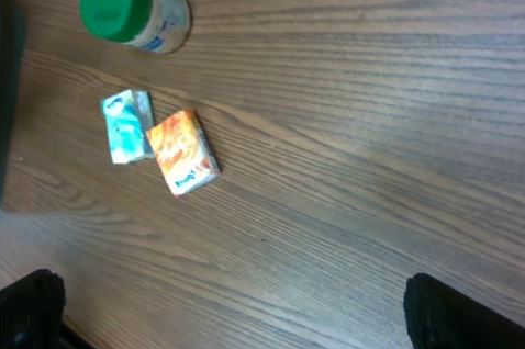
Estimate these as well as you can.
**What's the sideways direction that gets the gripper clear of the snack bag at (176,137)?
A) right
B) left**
A) right

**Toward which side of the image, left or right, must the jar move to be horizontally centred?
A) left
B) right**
B) right

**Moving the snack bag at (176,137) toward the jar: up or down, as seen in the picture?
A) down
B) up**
B) up

